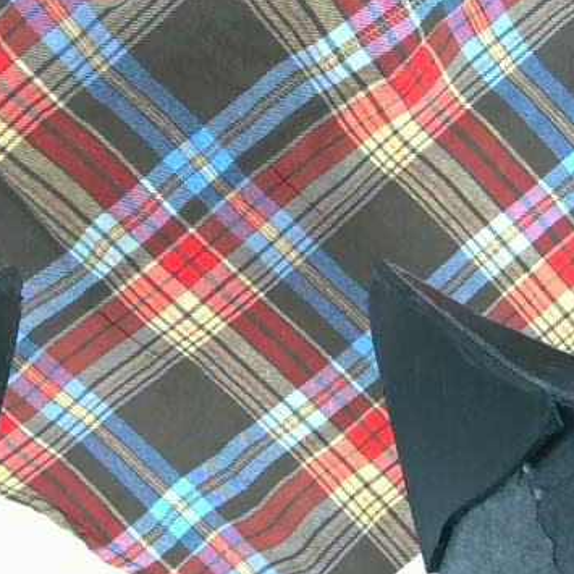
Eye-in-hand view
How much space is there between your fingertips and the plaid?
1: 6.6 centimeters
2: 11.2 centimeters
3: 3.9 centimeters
2
